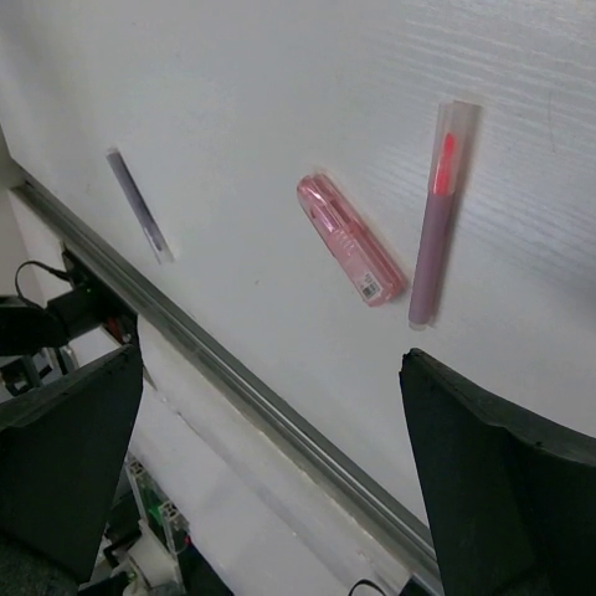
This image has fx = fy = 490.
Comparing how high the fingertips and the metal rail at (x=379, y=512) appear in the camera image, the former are higher.
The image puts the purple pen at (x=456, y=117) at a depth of 8.0 inches.
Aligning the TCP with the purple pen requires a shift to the right.
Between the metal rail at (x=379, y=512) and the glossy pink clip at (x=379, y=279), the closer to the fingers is the glossy pink clip.
